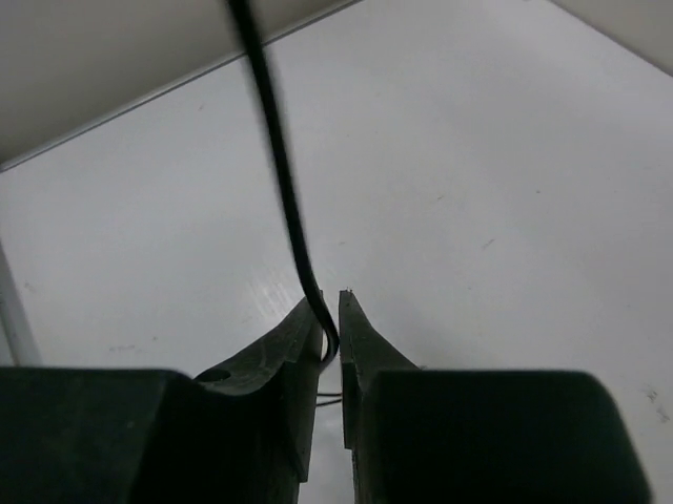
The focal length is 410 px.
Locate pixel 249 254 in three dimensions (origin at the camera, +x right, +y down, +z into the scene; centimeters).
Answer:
(-8.9, 0.5, 38.4)

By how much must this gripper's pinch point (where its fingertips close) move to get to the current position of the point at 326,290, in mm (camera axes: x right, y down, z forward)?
(-11, 17, 215)

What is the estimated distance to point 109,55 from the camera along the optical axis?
472 mm

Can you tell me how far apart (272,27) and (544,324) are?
1.671 ft

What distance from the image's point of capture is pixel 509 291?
35.6 centimetres

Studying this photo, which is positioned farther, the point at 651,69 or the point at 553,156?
the point at 651,69

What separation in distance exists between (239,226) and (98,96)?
27.3 centimetres

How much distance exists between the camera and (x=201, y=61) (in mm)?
540

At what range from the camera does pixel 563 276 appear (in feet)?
1.182

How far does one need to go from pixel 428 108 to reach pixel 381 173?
0.106 metres

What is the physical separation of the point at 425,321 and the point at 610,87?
35.9cm

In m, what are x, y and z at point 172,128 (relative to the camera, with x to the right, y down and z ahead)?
(-0.196, -0.137, 0.465)

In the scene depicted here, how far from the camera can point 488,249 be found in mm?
376

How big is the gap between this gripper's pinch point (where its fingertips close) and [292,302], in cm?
21.7

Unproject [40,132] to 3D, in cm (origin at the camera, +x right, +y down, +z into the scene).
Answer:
(-36.4, -13.9, 48.6)

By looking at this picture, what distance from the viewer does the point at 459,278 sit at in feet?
1.195

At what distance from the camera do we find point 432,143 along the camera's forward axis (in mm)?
437

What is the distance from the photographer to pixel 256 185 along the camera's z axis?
42.2 cm

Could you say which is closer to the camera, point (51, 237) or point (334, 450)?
point (334, 450)

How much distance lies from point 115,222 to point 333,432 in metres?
0.293

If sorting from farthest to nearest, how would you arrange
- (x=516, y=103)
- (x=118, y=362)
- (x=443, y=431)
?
(x=516, y=103) → (x=118, y=362) → (x=443, y=431)

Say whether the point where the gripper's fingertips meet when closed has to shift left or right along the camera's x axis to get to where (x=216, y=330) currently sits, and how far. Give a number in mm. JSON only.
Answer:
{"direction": "left", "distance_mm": 105}

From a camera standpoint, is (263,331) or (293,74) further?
(293,74)

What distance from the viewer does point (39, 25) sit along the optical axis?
41.8 cm

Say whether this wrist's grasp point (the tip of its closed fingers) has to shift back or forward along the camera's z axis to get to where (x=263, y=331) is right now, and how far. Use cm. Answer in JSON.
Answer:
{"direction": "forward", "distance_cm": 20.1}

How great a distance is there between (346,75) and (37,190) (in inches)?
14.32

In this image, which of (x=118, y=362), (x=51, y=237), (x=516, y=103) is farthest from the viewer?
(x=516, y=103)
